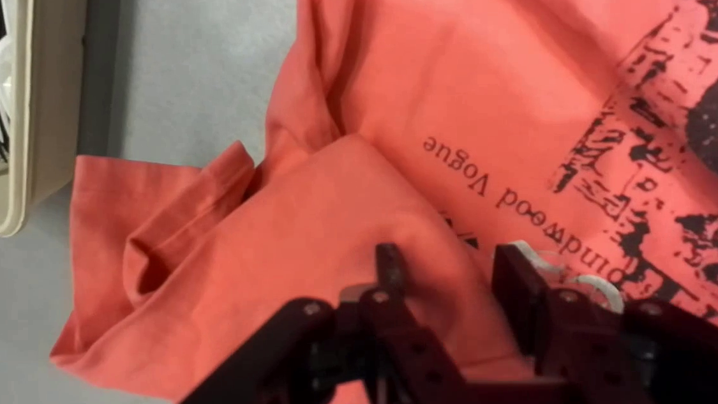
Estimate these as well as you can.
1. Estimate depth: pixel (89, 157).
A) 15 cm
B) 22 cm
B
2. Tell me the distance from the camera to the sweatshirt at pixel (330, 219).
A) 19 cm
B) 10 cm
A
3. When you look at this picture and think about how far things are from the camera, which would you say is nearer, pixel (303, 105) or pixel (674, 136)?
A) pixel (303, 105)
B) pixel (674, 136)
B
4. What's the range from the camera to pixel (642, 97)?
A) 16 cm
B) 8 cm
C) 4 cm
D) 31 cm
A
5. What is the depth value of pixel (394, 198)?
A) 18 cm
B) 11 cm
A
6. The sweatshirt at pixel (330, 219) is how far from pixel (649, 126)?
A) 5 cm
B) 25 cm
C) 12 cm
C
